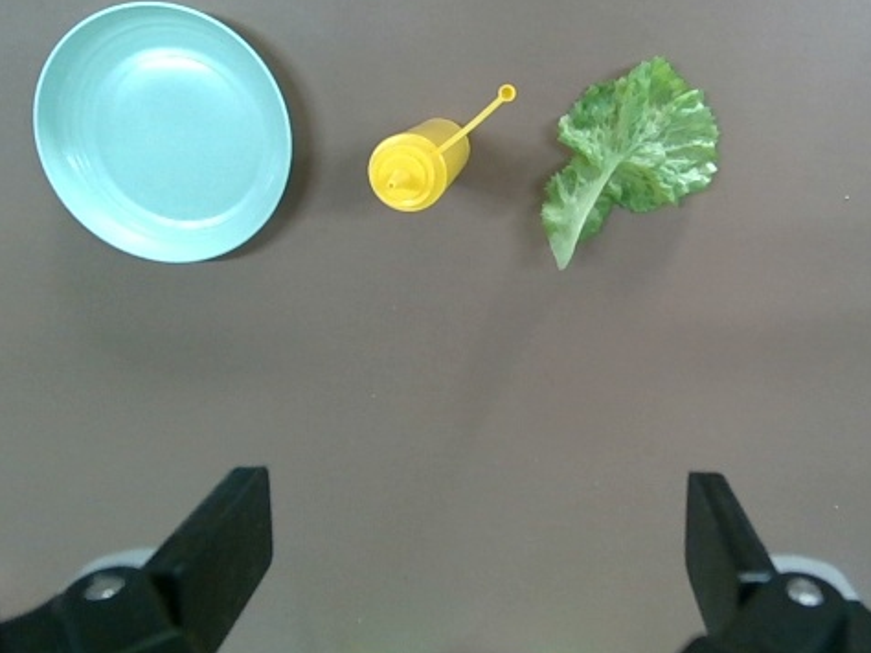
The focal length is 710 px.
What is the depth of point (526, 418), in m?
0.617
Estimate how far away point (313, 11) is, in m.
0.544
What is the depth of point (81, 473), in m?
0.635
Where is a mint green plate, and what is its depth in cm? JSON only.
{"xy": [162, 126], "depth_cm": 56.0}
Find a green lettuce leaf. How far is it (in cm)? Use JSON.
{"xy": [640, 133], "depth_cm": 54.7}
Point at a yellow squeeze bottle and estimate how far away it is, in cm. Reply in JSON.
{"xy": [414, 162], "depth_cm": 41.6}
